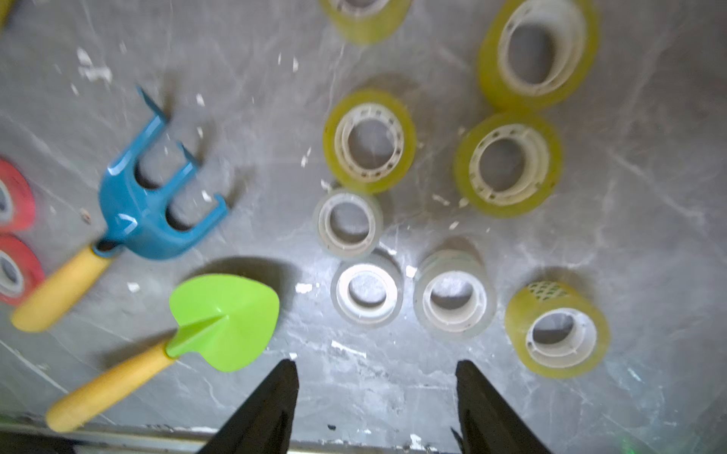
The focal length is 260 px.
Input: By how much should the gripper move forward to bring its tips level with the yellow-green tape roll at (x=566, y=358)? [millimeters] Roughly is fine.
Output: 38 millimetres
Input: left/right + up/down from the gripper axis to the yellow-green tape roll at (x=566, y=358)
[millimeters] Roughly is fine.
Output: right by 111 millimetres, down by 40 millimetres
